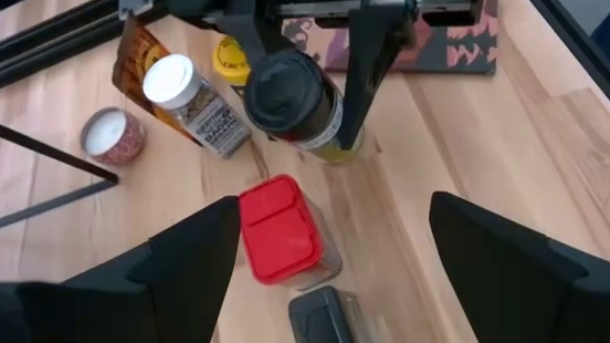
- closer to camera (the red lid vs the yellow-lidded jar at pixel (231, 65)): red lid
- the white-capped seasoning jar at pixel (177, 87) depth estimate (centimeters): 27.3
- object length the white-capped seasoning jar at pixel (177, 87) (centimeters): 11.1
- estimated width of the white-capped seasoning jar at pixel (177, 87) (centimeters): 4.0
